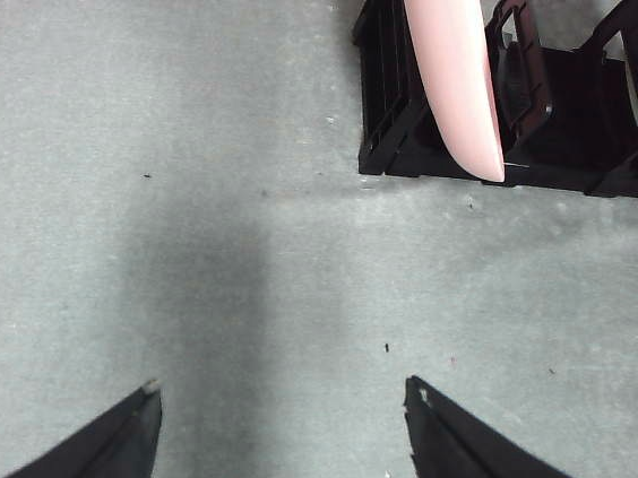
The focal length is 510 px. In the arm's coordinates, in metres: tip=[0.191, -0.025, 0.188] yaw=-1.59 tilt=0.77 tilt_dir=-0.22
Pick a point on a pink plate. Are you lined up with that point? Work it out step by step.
Pink plate: at (456, 78)
Going straight down, the gripper lands at: (228, 445)
Offset right in the picture ≈ 0.080 m
Offset up in the picture ≈ 0.141 m
Picture right, in the arm's axes = (cos(yaw), sin(yaw)) = (cos(-1.59), sin(-1.59)) = (-0.019, -1.000)
Picture up, in the arm's axes = (-sin(yaw), cos(yaw)) = (1.000, -0.019)
Move = offset right · picture right + offset up · picture up = 0.080 · (-0.019, -1.000) + 0.141 · (1.000, -0.019) = (0.139, -0.083) m
Target = tip + move = (0.191, -0.025) + (0.139, -0.083) = (0.330, -0.108) m
Distance to move = √(0.139² + (-0.083)²) = 0.162 m
Lined up (within 0.02 m)? 0.162 ≥ 0.02, so no
